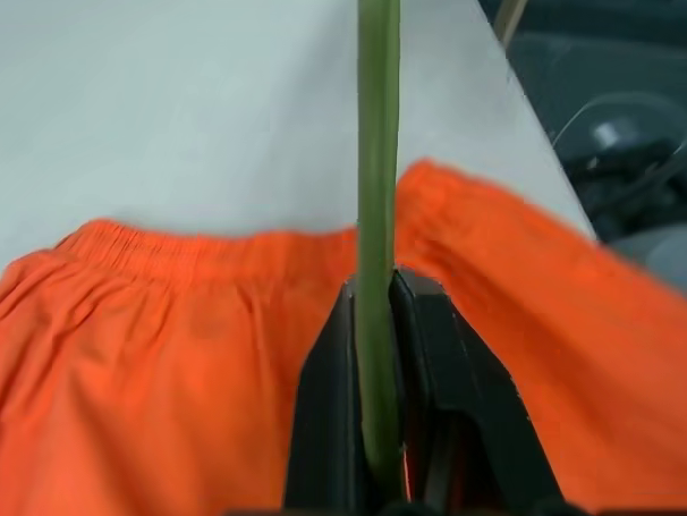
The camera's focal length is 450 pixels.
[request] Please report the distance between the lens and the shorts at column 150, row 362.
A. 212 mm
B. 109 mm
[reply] A. 212 mm
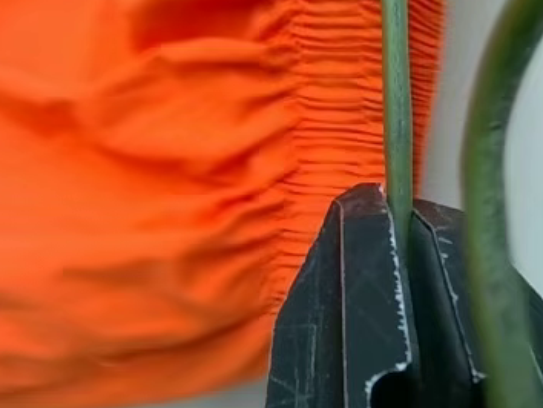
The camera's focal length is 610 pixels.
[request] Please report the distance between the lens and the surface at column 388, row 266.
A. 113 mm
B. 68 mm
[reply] B. 68 mm
